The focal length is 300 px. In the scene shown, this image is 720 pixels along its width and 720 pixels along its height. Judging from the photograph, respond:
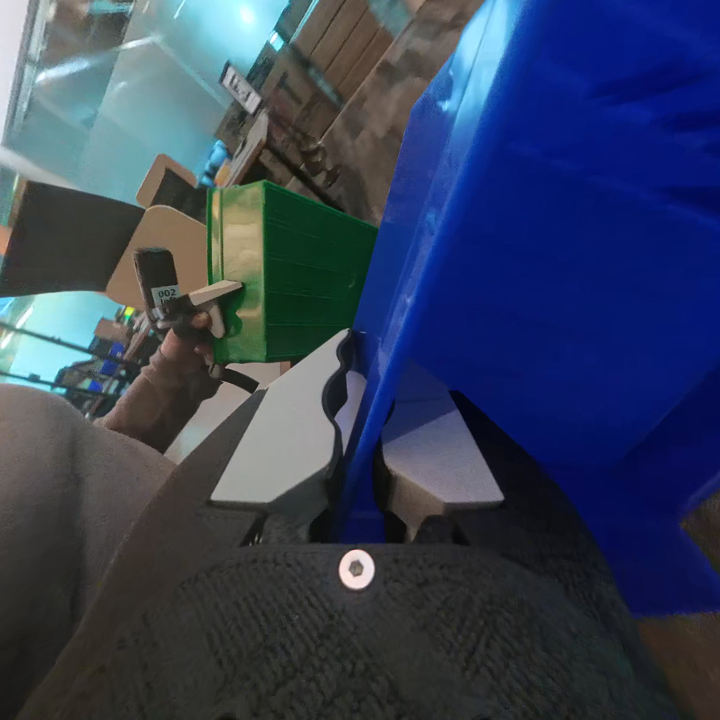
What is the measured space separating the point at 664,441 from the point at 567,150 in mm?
214

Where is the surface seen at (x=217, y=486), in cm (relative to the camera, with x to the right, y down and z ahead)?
(-3.2, 2.8, 6.8)

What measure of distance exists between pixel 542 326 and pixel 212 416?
3.195ft

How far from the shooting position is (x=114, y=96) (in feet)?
10.189

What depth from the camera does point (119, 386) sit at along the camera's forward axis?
284.8cm

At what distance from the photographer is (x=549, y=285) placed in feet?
0.548

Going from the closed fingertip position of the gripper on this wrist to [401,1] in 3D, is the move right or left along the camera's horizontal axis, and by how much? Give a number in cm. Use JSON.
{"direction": "right", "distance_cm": 40.8}

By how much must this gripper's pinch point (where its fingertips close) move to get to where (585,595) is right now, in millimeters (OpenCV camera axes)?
(38, 53, -103)

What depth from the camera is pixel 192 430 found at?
3.318ft

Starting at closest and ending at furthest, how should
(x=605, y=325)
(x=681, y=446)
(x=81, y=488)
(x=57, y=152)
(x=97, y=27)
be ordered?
(x=605, y=325) < (x=681, y=446) < (x=81, y=488) < (x=97, y=27) < (x=57, y=152)

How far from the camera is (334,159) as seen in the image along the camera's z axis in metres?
3.107

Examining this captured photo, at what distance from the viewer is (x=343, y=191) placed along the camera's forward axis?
8.734ft

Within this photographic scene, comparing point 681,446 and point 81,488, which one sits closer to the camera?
point 681,446

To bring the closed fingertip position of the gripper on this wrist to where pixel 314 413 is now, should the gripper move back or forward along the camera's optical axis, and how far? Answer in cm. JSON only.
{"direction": "back", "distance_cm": 6.6}

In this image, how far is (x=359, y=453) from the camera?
8.6 cm

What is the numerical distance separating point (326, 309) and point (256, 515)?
1.138 feet

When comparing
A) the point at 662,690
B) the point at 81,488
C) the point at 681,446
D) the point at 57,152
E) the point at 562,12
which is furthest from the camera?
the point at 57,152

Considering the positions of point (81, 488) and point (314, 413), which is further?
point (81, 488)

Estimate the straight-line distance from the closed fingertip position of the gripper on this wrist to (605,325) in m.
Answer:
0.152

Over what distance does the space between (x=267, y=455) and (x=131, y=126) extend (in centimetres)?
482.7

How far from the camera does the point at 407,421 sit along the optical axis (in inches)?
3.33

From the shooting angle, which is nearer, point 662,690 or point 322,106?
point 662,690

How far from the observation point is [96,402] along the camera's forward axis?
8.563 feet

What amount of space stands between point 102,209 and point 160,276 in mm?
468

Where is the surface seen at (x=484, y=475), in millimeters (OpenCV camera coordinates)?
(29, 27, 70)

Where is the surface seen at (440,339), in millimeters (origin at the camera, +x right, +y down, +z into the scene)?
(46, -12, 172)

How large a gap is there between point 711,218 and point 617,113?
9.7 centimetres
